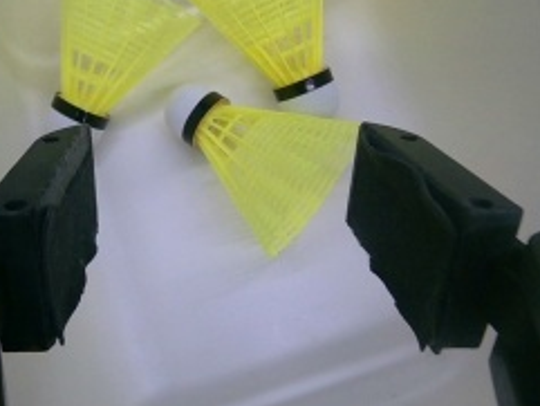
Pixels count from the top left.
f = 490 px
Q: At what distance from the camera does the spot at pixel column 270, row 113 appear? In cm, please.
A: 20.1
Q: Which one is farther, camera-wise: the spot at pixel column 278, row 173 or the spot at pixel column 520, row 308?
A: spot at pixel column 278, row 173
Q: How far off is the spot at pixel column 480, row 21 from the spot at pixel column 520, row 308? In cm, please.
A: 22.8
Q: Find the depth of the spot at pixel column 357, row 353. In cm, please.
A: 23.6
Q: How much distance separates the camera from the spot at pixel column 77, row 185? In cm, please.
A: 8.7
